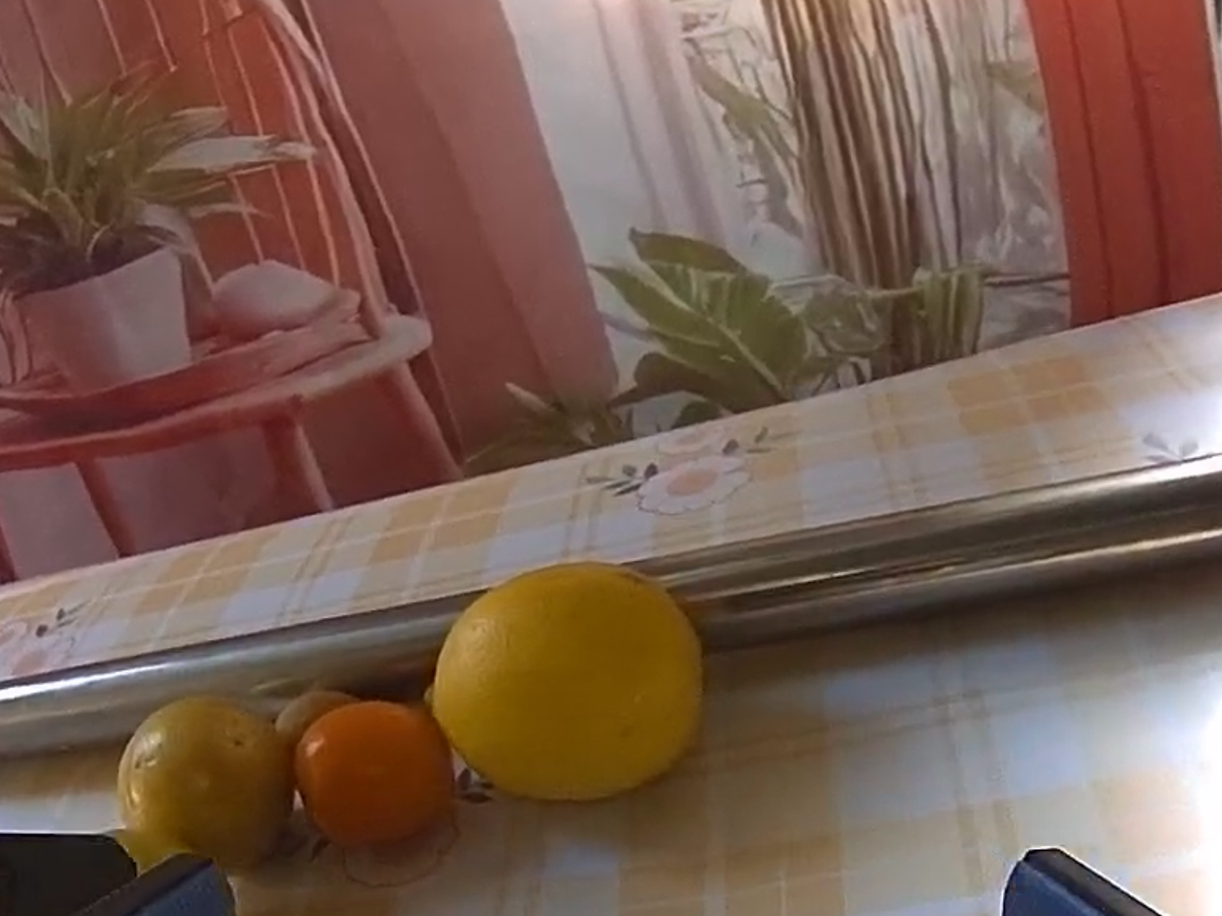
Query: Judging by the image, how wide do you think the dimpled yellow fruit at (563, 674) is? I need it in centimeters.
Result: ~6.1 centimeters
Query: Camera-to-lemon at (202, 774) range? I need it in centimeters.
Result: ~27.1 centimeters
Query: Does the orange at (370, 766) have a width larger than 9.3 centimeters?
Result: no
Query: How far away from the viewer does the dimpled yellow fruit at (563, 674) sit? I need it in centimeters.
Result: ~25.5 centimeters
